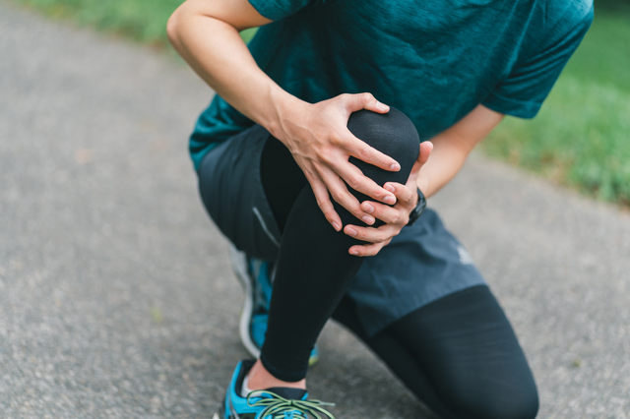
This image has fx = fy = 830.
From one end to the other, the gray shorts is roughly 1.5 feet.
